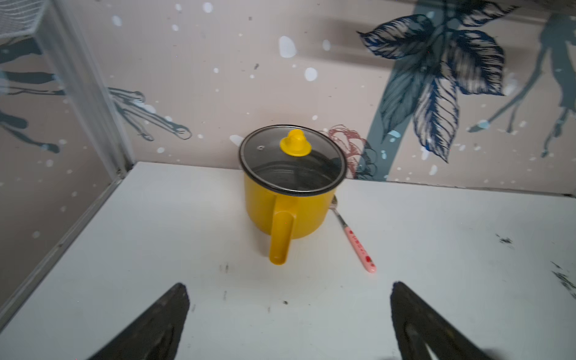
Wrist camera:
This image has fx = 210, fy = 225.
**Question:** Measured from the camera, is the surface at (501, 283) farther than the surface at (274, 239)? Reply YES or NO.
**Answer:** YES

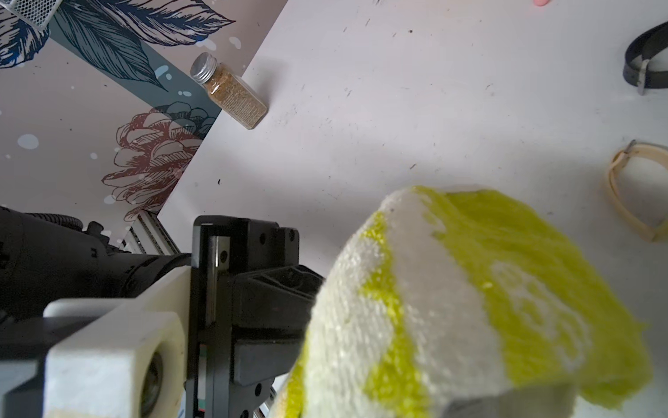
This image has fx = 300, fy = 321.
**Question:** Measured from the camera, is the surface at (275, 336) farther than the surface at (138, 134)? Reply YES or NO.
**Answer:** NO

